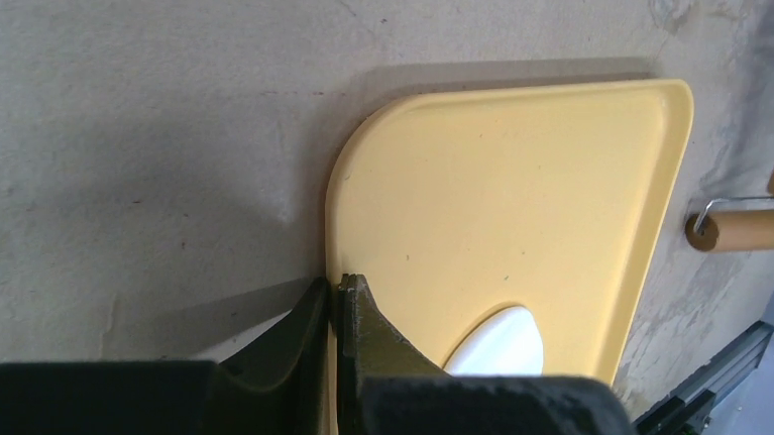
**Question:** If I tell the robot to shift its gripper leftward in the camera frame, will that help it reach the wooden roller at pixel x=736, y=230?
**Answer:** no

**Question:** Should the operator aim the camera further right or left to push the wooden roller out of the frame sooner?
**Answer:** left

